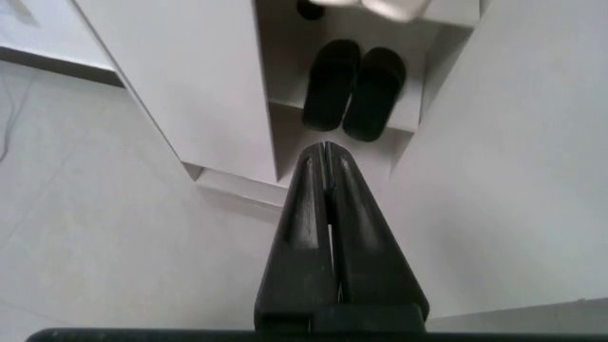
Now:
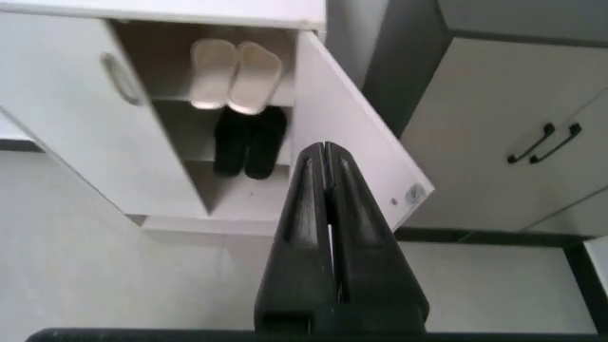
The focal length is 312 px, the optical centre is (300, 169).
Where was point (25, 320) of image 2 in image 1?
[66, 256]
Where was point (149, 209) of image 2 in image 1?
[210, 160]
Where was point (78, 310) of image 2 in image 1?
[118, 258]
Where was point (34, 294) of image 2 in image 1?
[80, 230]
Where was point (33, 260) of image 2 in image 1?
[85, 195]
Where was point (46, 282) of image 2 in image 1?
[92, 221]
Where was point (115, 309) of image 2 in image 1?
[156, 267]
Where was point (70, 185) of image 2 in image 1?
[134, 124]
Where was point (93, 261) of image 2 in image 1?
[142, 209]
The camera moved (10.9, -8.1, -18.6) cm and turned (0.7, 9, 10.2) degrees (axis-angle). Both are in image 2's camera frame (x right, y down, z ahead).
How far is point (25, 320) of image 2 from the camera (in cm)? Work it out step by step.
Same point in image 1: (66, 256)
Lens distortion: small
Without the rotation = (66, 256) rotated by (-0.7, -9, -10.2) degrees = (1, 324)
Shift in x = 1 - 25 = -24 px
Pixels from centre = 1 - 300 = -299 px
Depth = (focal length * move right - pixels from centre * move ahead) / shift = (312 * 10.9 - (-299) * (-18.6)) / (-24) = (3400.8 - 5561.4) / (-24) = -2160.6 / (-24) = 90.0 cm
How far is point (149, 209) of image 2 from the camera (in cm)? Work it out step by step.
Same point in image 1: (210, 160)
Lens distortion: small
Without the rotation = (210, 160) rotated by (-0.7, -9, -10.2) degrees = (154, 185)
Shift in y = 185 - 209 = -24 px
Pixels from centre = 185 - 169 = 16 px
Depth = (focal length * move down - pixels from centre * move ahead) / shift = (312 * (-8.1) - 16 * (-18.6)) / (-24) = (-2527.2 - (-297.6)) / (-24) = -2229.6 / (-24) = 92.9 cm
